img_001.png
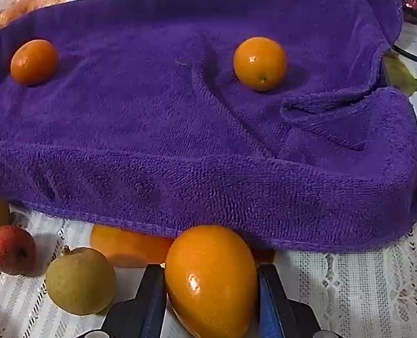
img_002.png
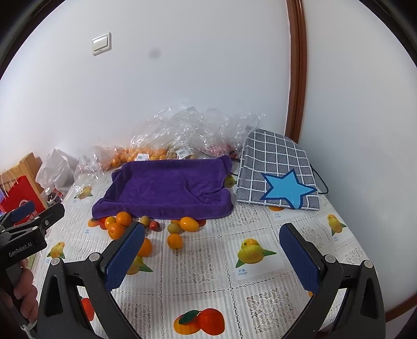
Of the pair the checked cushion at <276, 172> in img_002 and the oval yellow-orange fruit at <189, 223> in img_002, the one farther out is the checked cushion.
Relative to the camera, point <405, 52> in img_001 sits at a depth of 223 mm.
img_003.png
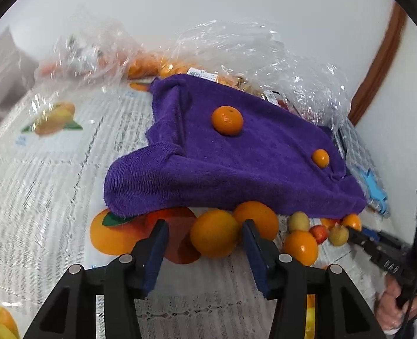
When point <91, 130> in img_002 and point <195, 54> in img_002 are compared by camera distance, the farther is point <91, 130> in img_002.
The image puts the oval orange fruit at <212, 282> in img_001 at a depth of 99 mm.
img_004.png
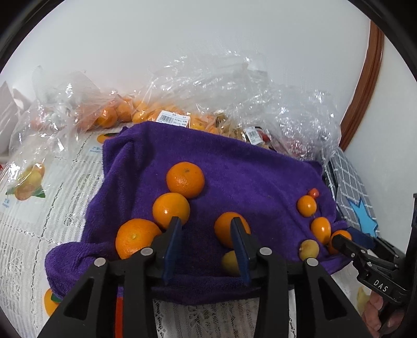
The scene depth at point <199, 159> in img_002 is 514 mm.
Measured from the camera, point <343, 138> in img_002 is 390 mm away.
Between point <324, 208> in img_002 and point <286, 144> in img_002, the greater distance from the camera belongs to point <286, 144> in img_002.
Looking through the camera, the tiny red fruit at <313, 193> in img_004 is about 242 mm away.
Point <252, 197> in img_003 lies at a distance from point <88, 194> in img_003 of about 136 mm.
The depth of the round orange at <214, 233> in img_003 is 105 mm.
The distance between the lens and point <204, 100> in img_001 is 184 mm.
